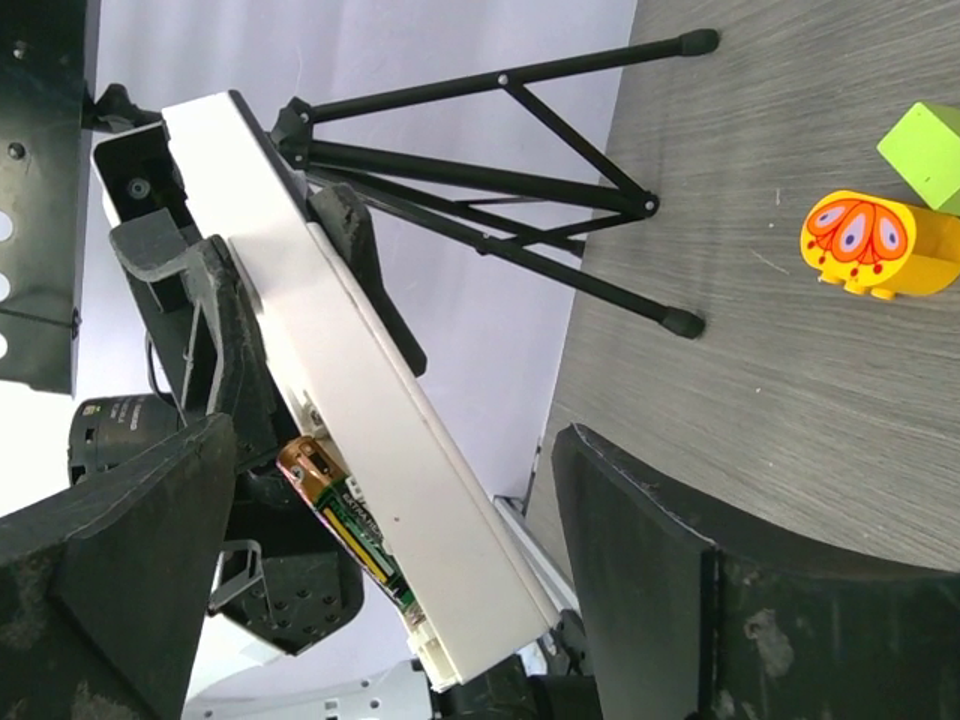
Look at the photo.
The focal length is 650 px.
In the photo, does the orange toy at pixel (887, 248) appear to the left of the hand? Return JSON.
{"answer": false}
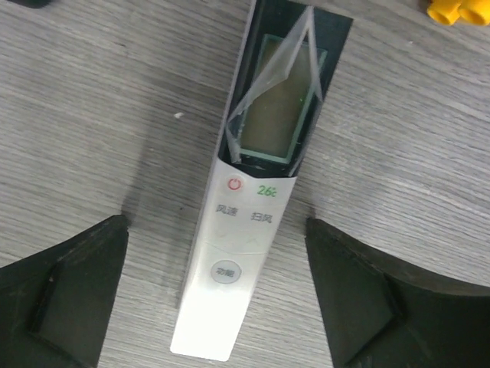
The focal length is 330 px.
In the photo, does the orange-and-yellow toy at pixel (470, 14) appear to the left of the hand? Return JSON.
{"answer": false}
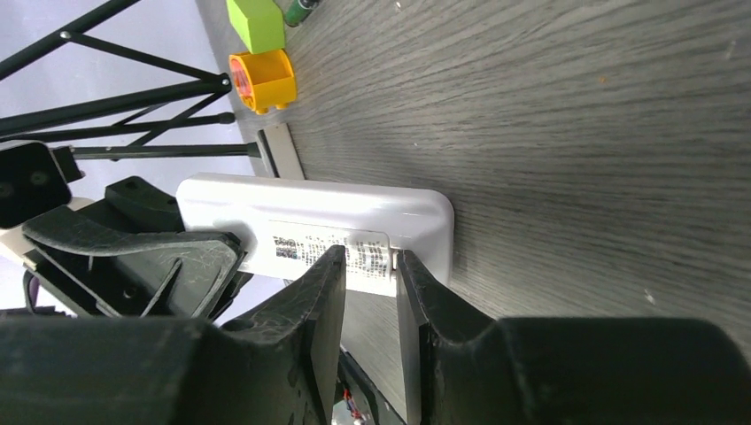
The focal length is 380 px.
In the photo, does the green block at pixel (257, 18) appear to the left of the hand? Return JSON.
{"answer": true}
